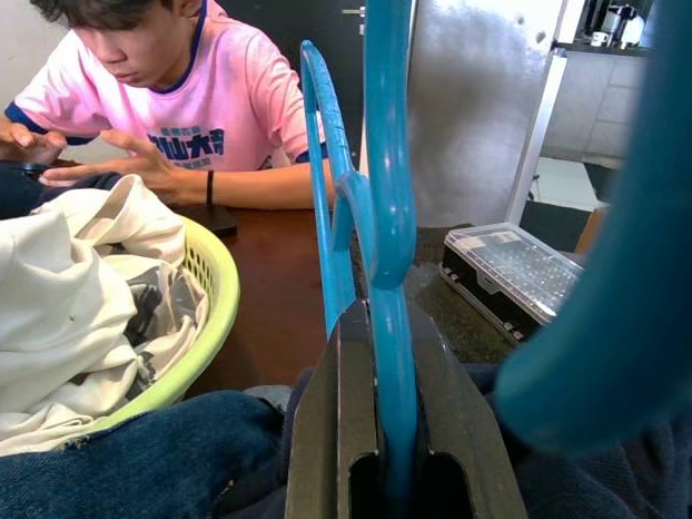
### Given the spot at 515,193 and the spot at 600,295, return the one farther from the camera. Answer in a sentence.
Of the spot at 515,193 and the spot at 600,295, the camera is farther from the spot at 515,193.

### Given the spot at 119,327 and the spot at 454,254, return the one farther from the camera. Answer in a sentence.
Of the spot at 119,327 and the spot at 454,254, the camera is farther from the spot at 454,254.

### Given the spot at 92,391 and the spot at 496,272, return the one farther from the camera. Answer in a sentence.
Of the spot at 92,391 and the spot at 496,272, the camera is farther from the spot at 496,272.

### Give me the range from the camera to the spot at 197,437. In cm, please. Answer in a sentence.
The spot at 197,437 sits 21.2 centimeters from the camera.

